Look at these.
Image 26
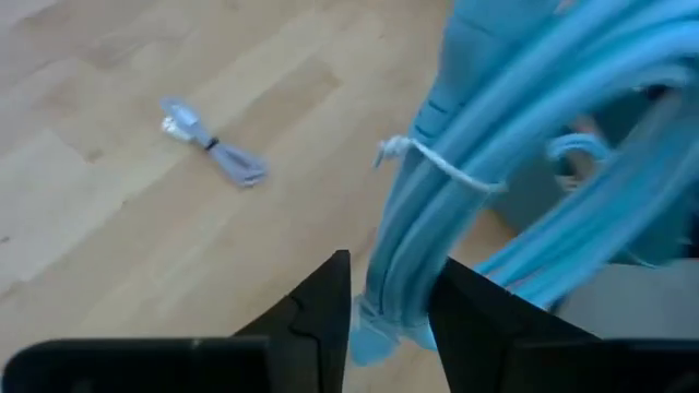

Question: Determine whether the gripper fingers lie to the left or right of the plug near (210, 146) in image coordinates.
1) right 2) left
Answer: 1)

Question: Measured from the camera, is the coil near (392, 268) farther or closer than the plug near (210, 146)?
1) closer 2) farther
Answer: 1)

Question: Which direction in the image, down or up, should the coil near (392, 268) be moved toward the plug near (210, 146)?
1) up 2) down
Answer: 1)

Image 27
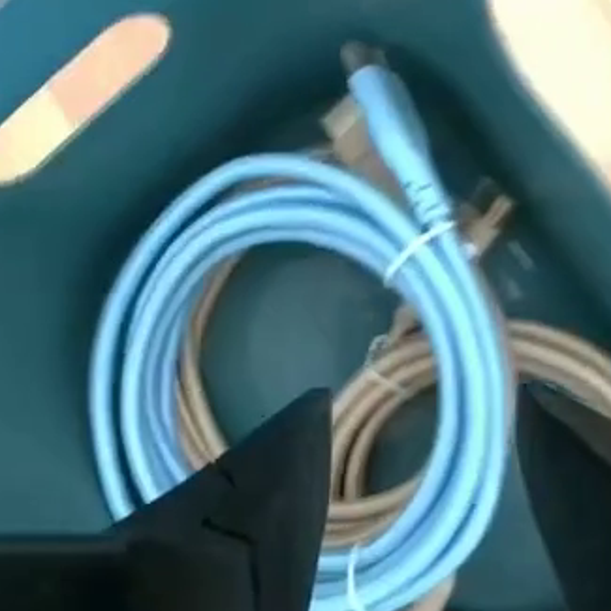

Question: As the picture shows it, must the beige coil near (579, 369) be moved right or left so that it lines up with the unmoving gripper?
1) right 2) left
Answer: 2)

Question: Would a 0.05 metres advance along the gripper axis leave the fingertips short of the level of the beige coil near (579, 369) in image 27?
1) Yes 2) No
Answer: 1)

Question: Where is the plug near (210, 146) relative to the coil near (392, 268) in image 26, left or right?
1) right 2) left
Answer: 2)

